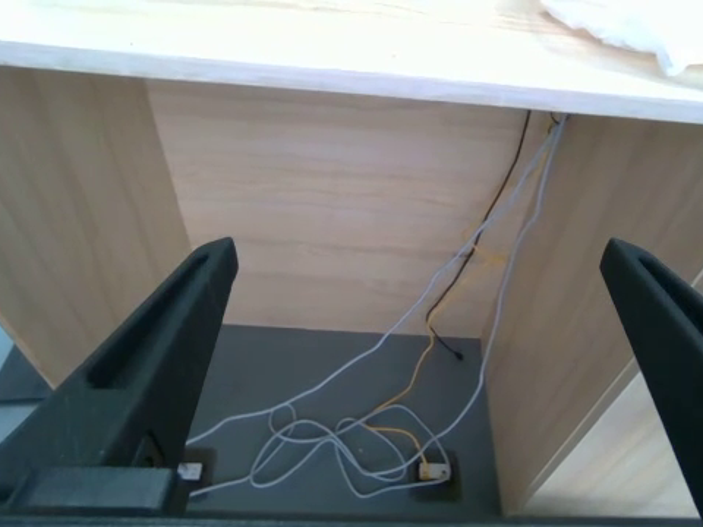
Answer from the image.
Q: Tell me how far into the scene the spot at pixel column 522, row 49 sits, measured from the camera. I need it in cm.
A: Approx. 38 cm.
Q: Tell me how far into the scene the spot at pixel column 224, row 472 sits, measured from the camera. I need it in cm.
A: Approx. 109 cm.
Q: Tell me how far into the scene the spot at pixel column 596, row 442 sits, measured from the camera. I need it in cm.
A: Approx. 71 cm.
Q: Tell me how far into the scene the spot at pixel column 281, row 435 sits, measured from the camera. I need it in cm.
A: Approx. 113 cm.
Q: Tell me how far into the scene the spot at pixel column 126, row 32 sits, measured from the camera. I need it in cm.
A: Approx. 37 cm.
